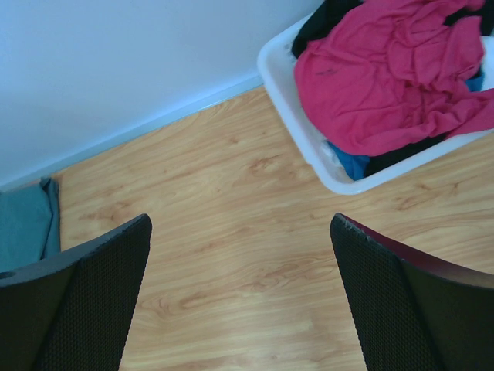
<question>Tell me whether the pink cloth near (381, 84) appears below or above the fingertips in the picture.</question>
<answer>Above</answer>
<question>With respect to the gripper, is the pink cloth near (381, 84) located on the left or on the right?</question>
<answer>Right</answer>
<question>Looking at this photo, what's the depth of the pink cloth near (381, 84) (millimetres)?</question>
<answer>392 mm</answer>
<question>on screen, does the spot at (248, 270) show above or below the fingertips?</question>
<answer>Below</answer>
